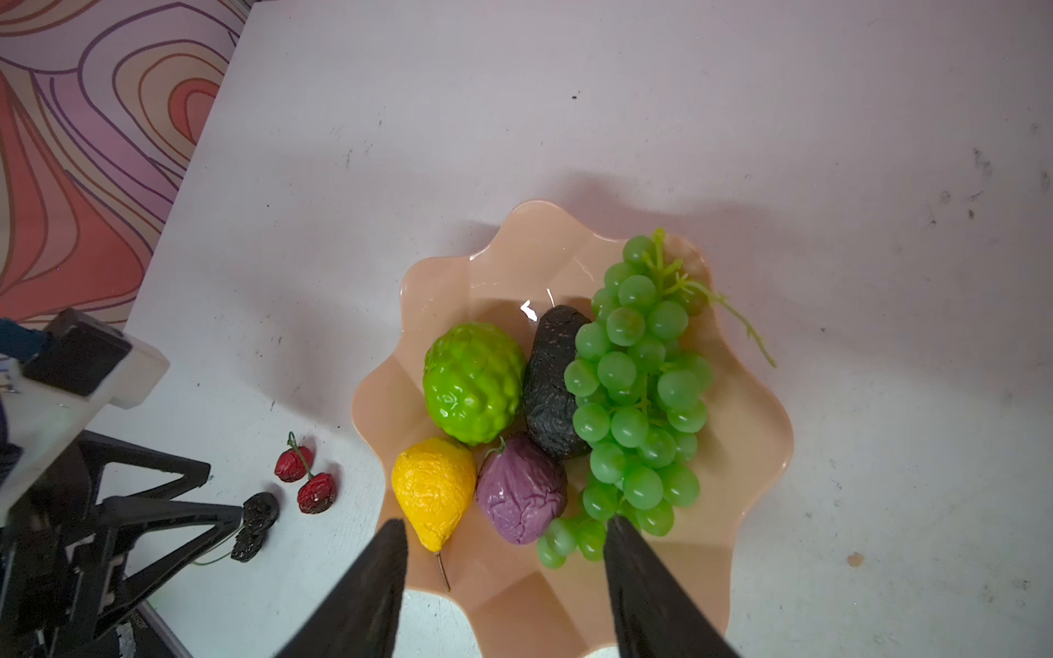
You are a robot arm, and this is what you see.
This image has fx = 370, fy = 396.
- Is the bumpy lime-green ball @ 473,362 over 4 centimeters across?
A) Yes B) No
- A
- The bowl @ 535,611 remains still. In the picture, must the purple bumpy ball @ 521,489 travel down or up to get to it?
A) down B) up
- A
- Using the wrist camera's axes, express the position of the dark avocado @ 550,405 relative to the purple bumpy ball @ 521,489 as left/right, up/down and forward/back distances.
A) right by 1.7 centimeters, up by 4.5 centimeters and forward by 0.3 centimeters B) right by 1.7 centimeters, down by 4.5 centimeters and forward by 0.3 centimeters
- A
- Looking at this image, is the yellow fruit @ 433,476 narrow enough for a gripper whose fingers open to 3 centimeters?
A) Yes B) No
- B
